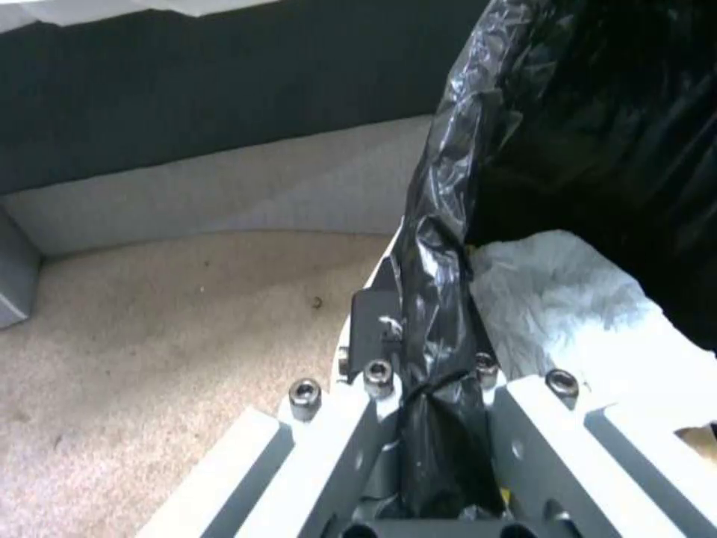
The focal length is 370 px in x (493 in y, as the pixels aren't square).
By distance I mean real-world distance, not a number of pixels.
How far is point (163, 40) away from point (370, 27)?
0.204m

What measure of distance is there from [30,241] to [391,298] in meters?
0.742

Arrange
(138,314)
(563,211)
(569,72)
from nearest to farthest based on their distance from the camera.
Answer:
(569,72) → (563,211) → (138,314)

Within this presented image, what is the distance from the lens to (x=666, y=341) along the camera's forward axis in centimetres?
18.1

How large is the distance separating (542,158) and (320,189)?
0.427 meters

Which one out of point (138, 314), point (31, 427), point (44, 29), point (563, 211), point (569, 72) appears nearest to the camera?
point (569, 72)

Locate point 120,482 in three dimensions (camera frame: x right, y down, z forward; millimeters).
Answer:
(-284, 190, 436)

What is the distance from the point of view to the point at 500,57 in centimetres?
12.4

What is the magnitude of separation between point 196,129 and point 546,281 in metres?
0.377

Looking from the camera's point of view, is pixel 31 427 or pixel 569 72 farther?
pixel 31 427

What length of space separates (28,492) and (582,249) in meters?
0.604

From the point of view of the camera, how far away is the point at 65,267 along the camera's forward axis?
616 mm

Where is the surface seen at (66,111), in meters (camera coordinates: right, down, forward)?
(-0.300, -0.126, 0.374)

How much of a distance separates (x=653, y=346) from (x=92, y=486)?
1.827ft

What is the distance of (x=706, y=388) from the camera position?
0.166 m

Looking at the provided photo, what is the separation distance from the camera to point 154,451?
17.88 inches

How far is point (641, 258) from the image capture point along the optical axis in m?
0.210

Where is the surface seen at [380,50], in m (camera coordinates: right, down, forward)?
(0.028, -0.181, 0.393)

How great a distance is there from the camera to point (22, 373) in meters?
0.514

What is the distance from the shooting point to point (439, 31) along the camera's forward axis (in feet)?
1.287

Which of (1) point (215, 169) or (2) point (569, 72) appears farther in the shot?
(1) point (215, 169)

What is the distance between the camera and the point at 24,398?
493mm
